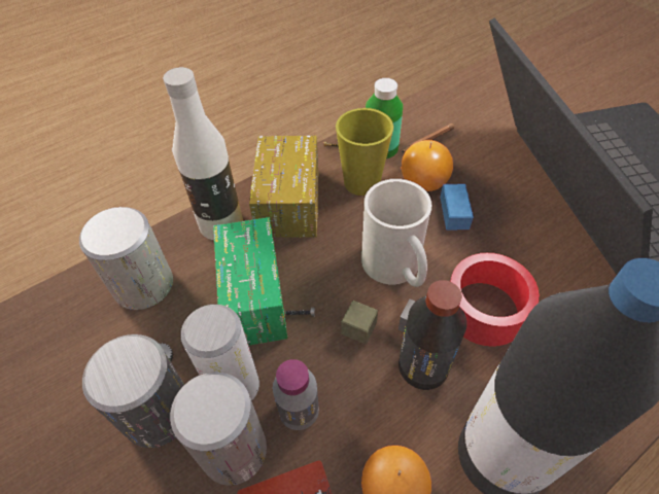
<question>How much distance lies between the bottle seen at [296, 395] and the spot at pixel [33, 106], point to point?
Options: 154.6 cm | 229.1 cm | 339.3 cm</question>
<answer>229.1 cm</answer>
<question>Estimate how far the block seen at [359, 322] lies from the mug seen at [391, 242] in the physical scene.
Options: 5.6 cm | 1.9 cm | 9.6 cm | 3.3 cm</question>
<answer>9.6 cm</answer>
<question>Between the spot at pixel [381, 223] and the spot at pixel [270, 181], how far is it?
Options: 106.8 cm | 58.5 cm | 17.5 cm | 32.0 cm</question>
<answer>17.5 cm</answer>
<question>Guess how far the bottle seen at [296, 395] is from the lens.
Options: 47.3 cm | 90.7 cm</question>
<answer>47.3 cm</answer>
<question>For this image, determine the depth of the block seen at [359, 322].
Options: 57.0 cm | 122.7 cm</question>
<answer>57.0 cm</answer>
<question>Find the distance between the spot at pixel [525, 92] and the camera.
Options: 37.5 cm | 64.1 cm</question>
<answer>64.1 cm</answer>
